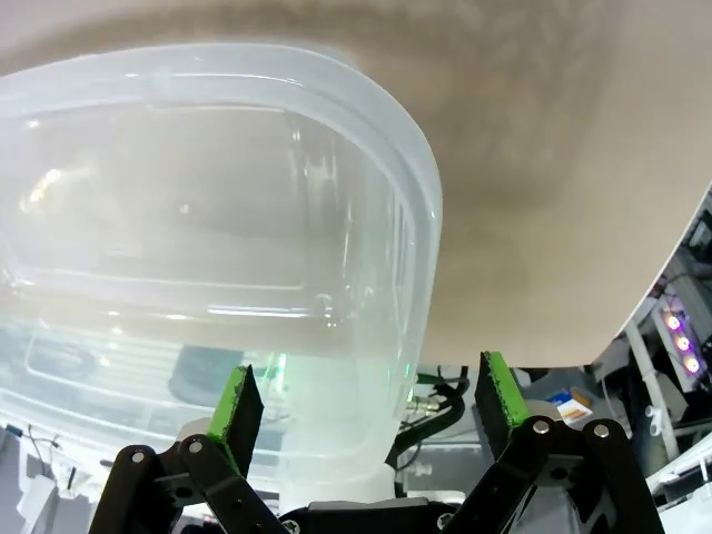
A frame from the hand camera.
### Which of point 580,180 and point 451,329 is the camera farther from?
Point 451,329

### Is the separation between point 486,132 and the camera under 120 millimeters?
No

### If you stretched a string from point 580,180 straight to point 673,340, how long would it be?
1807 millimeters

